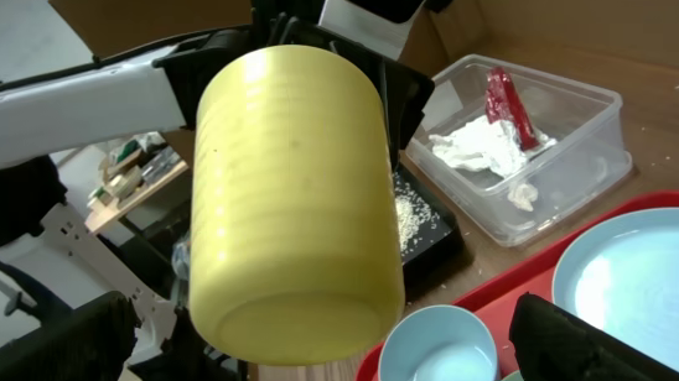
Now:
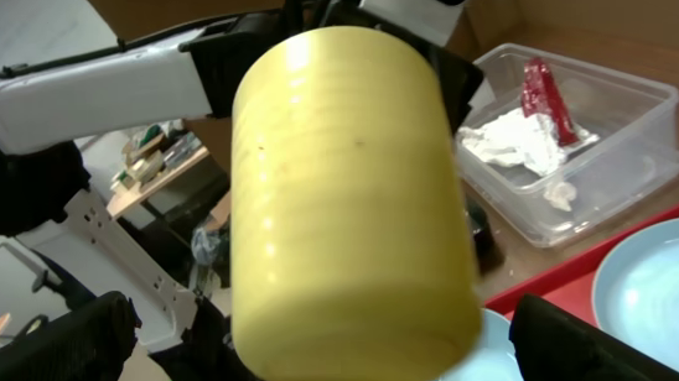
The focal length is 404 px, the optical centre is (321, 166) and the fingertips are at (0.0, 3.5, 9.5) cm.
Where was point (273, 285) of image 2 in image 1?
[221, 260]
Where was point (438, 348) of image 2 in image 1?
[363, 314]
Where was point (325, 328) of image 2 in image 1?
[264, 293]
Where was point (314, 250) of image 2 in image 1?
[255, 230]
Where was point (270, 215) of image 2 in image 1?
[221, 204]
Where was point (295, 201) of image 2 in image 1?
[241, 191]
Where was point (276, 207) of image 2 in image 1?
[226, 197]
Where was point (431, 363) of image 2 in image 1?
[359, 328]
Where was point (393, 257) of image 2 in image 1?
[320, 234]
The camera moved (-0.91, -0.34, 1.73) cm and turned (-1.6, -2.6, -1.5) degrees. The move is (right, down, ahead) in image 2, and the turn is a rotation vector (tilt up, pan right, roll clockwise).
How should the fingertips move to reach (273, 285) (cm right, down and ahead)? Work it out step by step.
Match in image 1: (221, 260)
Lens distortion: small
With the camera's turn undone = (221, 260) rotated by (1.6, 2.6, 1.5) degrees = (239, 245)
Parallax in y = 245 − 285 = -40 px
Pixels from centre = 245 − 166 = 79 px
Depth = (focal length × move down − pixels from centre × move ahead) ÷ parallax = (404 × (-0.34) − 79 × 1.73) ÷ (-40) = (-137.36 − 136.67) ÷ (-40) = -274.03 ÷ (-40) = 6.9 cm
Right of the camera = (x − centre x) × depth ÷ focal length = (273 − 321) × 6.9 ÷ 404 = -0.8 cm
Down from the camera = (y − centre y) × depth ÷ focal length = (285 − 166) × 6.9 ÷ 404 = 2.0 cm
From the fingertips = (right, down, depth) − fingertips = (-0.8, 2.0, 6.9) − (0.0, 3.5, 9.5) = (-0.8, -1.5, -2.6) cm
If I closed now, would that point be between the fingertips? no
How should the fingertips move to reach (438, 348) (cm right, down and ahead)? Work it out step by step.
Match in image 1: (363, 314)
Lens distortion: small
With the camera's turn undone = (363, 314) rotated by (1.6, 2.6, 1.5) degrees = (377, 303)
Parallax in x = 377 − 438 = -61 px
Pixels from centre = 377 − 321 = 56 px
Depth = (focal length × move right − pixels from centre × move ahead) ÷ parallax = (404 × (-0.91) − 56 × 1.73) ÷ (-61) = (-367.64 − 96.88) ÷ (-61) = -464.52 ÷ (-61) = 7.6 cm
Right of the camera = (x − centre x) × depth ÷ focal length = (438 − 321) × 7.6 ÷ 404 = 2.2 cm
Down from the camera = (y − centre y) × depth ÷ focal length = (348 − 166) × 7.6 ÷ 404 = 3.4 cm
From the fingertips = (right, down, depth) − fingertips = (2.2, 3.4, 7.6) − (0.0, 3.5, 9.5) = (2.2, -0.1, -1.9) cm
If I closed now, would that point be between the fingertips? maybe
